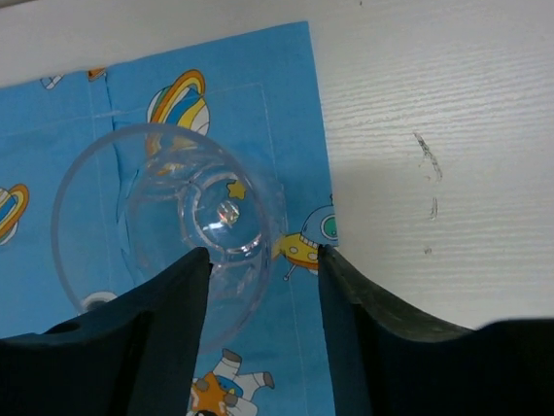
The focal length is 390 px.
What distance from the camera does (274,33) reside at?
20.2cm

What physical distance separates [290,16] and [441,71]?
0.083m

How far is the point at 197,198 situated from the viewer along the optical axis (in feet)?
0.716

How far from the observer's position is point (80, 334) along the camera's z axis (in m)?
0.066

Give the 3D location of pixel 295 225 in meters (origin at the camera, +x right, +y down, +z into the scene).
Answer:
(0.010, 0.010, 0.211)

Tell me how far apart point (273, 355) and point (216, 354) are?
3.5 centimetres

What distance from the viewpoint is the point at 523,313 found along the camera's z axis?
196mm

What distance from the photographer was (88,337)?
62mm

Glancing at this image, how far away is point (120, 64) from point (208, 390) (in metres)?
0.199

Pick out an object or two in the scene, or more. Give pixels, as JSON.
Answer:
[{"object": "glass", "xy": [173, 219]}]

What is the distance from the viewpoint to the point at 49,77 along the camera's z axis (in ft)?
0.749

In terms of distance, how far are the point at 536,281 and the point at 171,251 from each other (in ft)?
0.641

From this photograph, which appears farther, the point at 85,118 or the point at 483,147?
the point at 85,118

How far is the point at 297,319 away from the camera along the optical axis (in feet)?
0.712

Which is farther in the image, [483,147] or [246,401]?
[246,401]

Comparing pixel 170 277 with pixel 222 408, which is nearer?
pixel 170 277

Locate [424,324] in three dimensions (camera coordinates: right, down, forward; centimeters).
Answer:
(2.8, 2.2, 7.3)

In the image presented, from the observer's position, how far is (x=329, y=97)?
201 millimetres
